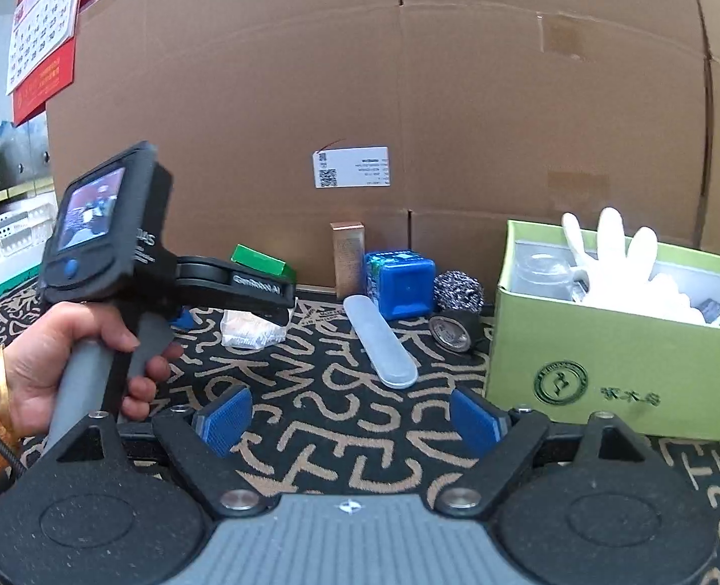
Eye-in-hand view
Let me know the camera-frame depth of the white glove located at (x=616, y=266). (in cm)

25.7 cm

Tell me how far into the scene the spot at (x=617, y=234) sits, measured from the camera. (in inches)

10.6 in

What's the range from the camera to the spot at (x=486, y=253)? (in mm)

369 mm

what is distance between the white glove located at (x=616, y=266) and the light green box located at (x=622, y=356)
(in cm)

11.8 cm

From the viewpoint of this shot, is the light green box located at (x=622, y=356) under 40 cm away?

yes

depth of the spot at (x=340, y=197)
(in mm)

387 mm

